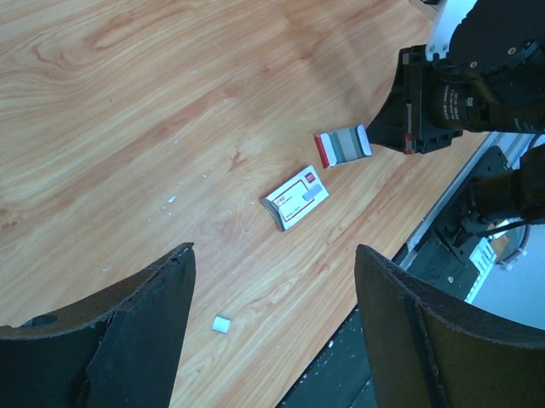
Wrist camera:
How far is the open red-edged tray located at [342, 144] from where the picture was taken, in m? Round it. 0.42 m
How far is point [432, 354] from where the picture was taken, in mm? 76 mm
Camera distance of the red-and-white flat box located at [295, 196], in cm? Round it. 38 cm
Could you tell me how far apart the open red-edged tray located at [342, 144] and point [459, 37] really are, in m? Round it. 0.19 m
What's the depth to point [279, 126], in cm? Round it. 40 cm
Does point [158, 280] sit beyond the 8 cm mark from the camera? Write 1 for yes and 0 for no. 1
